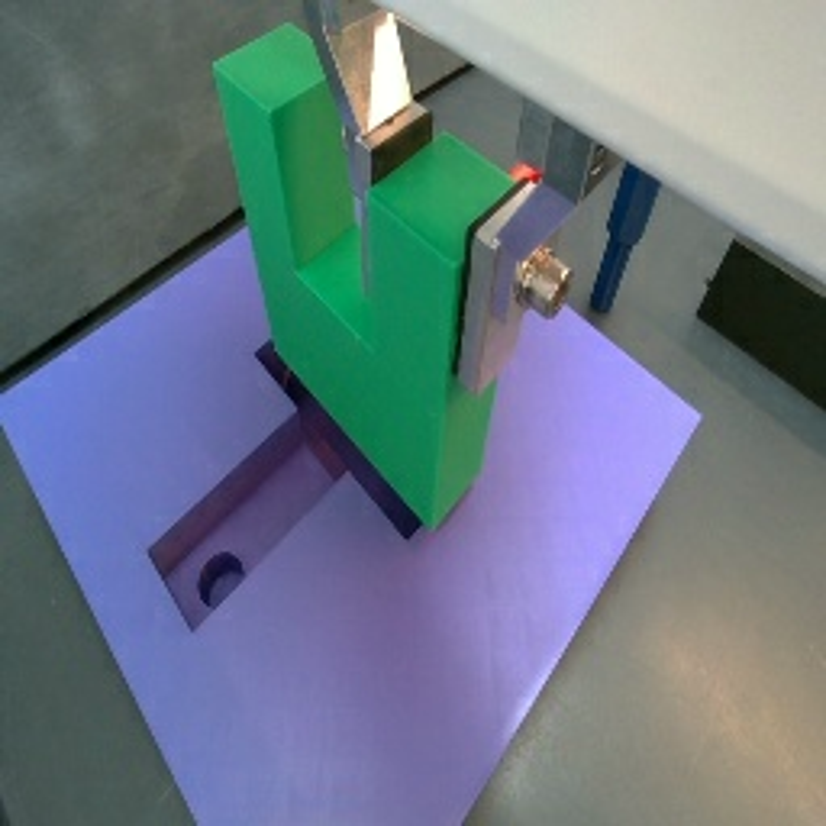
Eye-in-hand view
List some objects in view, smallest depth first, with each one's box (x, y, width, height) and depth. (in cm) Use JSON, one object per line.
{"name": "purple slotted board", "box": [0, 232, 697, 594], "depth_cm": 17.7}
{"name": "black block", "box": [697, 242, 129, 168], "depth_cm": 30.1}

